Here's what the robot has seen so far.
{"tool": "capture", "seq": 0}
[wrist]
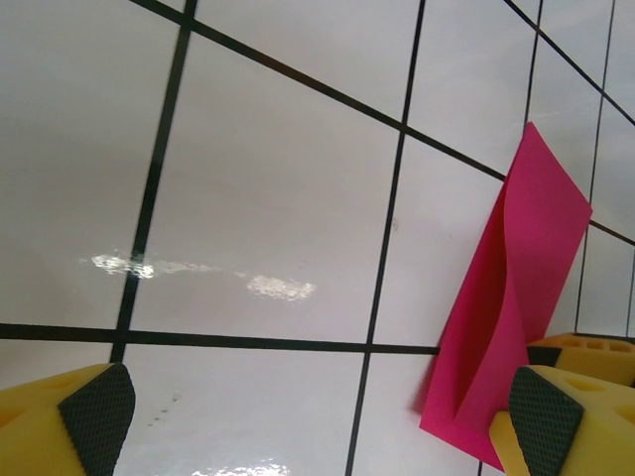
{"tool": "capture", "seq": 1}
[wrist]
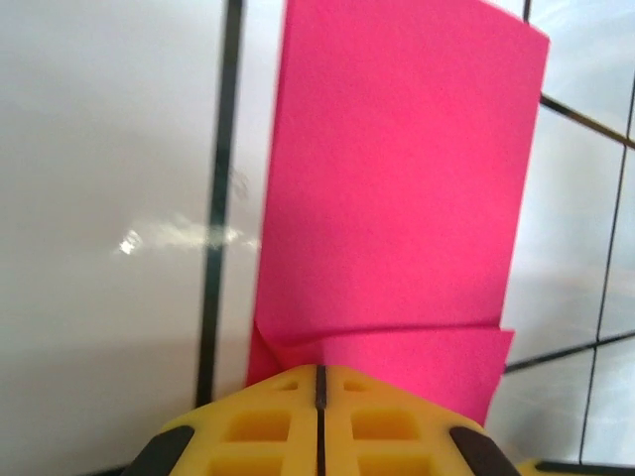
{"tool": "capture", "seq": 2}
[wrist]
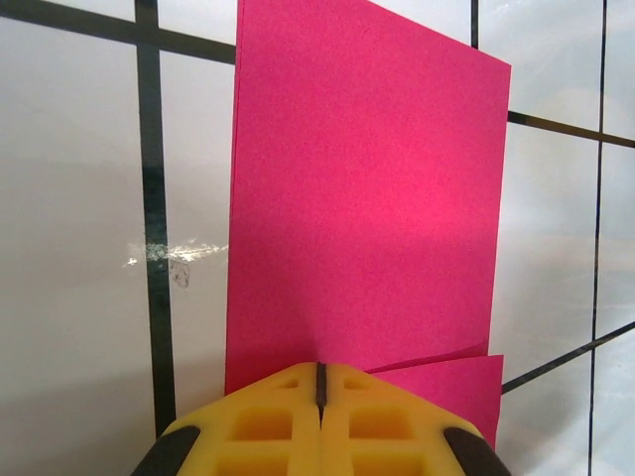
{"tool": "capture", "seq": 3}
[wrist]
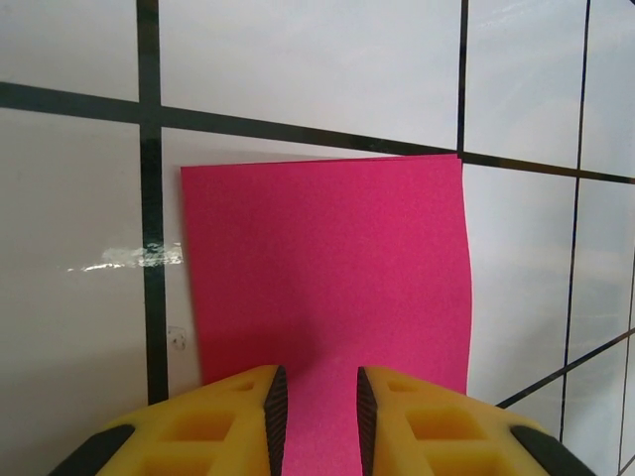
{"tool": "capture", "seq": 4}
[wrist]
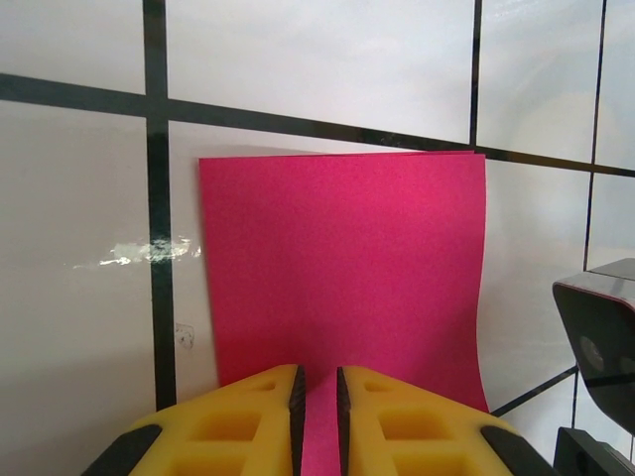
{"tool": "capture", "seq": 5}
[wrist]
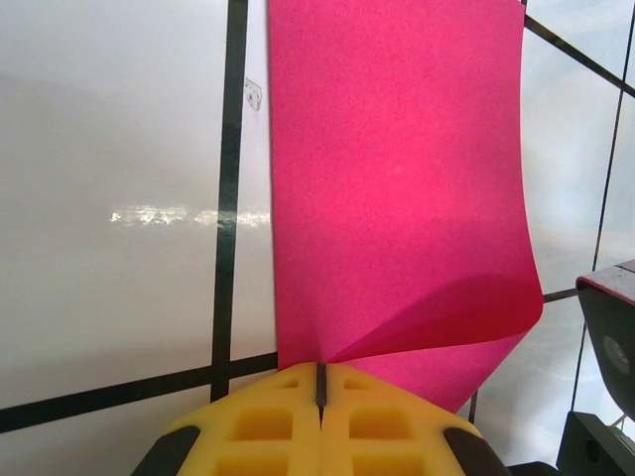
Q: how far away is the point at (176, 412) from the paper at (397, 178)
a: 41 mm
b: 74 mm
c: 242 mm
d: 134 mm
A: b
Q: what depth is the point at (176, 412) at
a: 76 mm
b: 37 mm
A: a
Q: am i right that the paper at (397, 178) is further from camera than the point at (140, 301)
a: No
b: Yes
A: b
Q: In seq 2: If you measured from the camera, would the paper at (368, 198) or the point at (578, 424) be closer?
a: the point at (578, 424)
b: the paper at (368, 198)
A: b
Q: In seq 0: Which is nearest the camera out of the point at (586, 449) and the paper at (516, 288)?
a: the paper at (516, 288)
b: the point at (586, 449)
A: b
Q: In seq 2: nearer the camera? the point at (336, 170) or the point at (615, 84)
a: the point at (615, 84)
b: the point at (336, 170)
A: b
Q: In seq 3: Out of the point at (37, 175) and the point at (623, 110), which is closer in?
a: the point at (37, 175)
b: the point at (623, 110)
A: a
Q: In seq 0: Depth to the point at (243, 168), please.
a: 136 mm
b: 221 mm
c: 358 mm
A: a
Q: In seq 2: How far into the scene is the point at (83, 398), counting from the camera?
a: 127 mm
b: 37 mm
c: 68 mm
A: c
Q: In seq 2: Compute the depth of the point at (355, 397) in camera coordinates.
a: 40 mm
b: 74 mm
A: b
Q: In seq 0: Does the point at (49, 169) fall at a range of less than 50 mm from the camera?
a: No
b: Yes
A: a
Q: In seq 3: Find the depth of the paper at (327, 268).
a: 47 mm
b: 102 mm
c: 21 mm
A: b
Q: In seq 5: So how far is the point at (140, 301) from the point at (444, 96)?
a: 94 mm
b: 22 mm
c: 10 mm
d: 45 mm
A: a
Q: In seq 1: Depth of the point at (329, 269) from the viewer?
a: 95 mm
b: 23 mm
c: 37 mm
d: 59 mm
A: a
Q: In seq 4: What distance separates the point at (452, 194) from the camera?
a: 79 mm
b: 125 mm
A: b
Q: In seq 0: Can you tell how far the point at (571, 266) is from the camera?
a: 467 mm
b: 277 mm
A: b
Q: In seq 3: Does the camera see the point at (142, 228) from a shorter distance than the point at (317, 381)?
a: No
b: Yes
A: b
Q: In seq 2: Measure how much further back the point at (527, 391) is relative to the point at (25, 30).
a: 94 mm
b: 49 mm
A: a
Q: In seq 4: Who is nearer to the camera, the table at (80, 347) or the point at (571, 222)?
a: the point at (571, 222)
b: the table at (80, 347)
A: b
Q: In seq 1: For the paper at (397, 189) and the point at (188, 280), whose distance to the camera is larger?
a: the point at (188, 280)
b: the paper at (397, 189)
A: b
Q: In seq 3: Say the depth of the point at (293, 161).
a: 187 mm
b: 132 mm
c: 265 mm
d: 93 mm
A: d
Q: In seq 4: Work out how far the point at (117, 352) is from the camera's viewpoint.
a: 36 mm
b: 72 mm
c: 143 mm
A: b
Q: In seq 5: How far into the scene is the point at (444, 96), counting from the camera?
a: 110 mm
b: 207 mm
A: a
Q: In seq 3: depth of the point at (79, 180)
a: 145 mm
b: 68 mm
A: b
